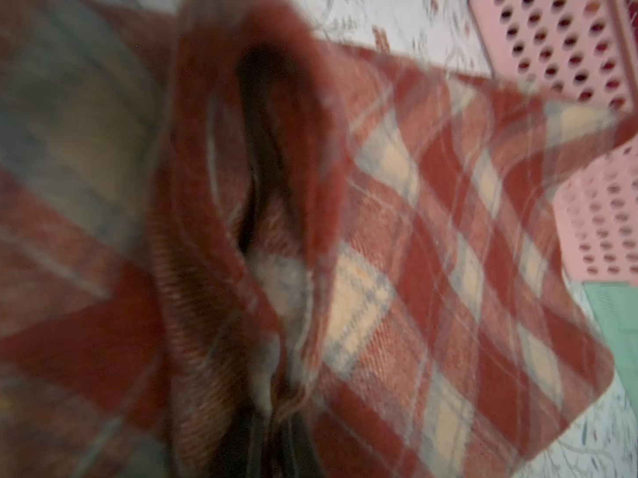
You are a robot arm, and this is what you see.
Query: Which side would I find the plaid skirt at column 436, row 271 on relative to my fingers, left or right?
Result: I'm going with right.
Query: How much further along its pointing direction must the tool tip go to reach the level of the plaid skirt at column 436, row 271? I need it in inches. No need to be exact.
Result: Approx. 3 inches.
